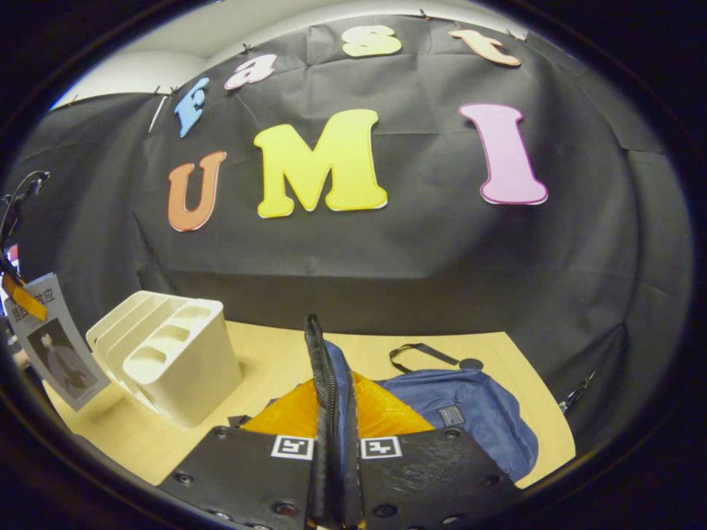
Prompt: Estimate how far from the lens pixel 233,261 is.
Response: Roughly 66.6 cm.

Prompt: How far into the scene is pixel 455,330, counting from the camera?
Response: Pixel 455,330 sits about 58.4 cm away.

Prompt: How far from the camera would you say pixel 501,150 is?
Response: 40.9 cm, roughly.

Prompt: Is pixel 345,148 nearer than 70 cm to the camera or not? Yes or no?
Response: yes

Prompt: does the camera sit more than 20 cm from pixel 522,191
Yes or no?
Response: yes

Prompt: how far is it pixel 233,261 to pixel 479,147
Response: Looks like 74.3 cm.

